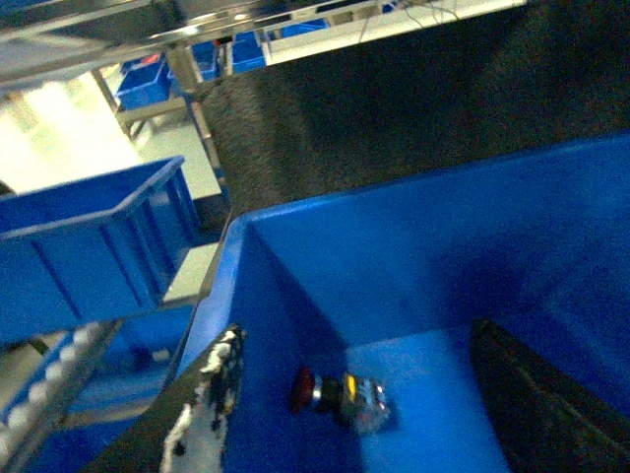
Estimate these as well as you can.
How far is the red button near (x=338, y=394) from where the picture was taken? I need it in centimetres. approximately 32.1 centimetres
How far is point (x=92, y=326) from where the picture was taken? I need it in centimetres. approximately 59.8 centimetres
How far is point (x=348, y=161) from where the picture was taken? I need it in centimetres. approximately 33.5 centimetres
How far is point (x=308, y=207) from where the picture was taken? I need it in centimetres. approximately 33.2 centimetres
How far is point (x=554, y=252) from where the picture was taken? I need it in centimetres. approximately 37.2 centimetres
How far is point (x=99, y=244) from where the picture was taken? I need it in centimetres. approximately 53.5 centimetres
